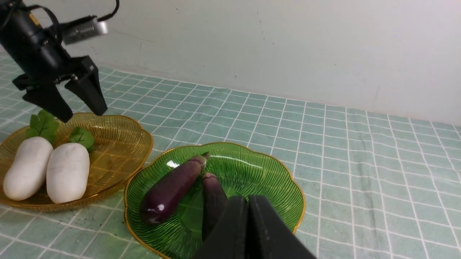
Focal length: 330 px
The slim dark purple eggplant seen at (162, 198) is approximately 4 cm in width.
